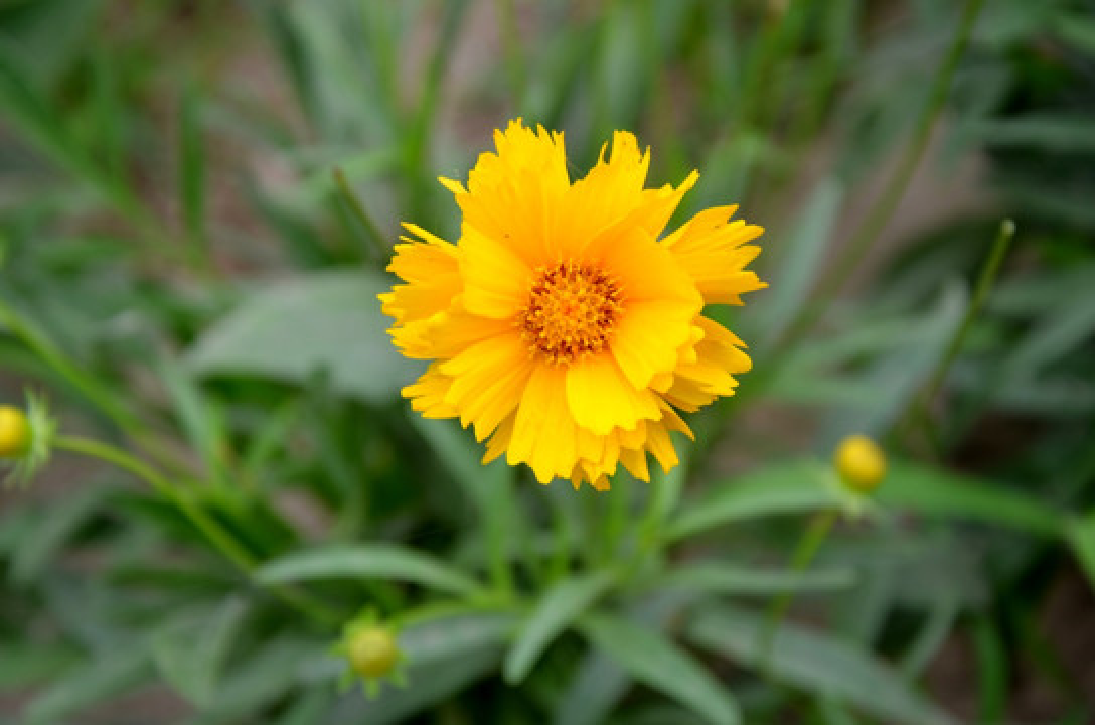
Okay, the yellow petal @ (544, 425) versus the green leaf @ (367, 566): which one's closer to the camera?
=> The yellow petal
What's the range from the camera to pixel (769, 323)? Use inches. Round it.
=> 15 in
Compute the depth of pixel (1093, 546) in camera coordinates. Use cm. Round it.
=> 32 cm
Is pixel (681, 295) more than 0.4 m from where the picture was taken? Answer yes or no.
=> No
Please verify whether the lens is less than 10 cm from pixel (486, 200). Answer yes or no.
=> No
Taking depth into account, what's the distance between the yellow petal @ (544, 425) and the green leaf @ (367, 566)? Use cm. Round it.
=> 11 cm
